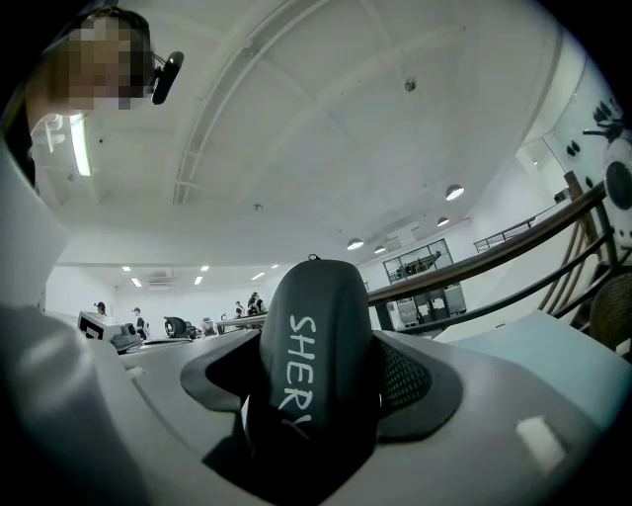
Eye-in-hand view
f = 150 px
the depth at the spot at pixel <311, 168>? -> approximately 2.9 m
How far is the spot at pixel <257, 199> from where the picture was taken? -> approximately 3.3 m
Camera-to-spot at pixel <360, 172> range? -> approximately 3.3 m
Need depth of the spot at pixel <182, 219> from the camera. -> approximately 2.4 m
Need depth of the spot at pixel <332, 149> from the camera. -> approximately 2.6 m
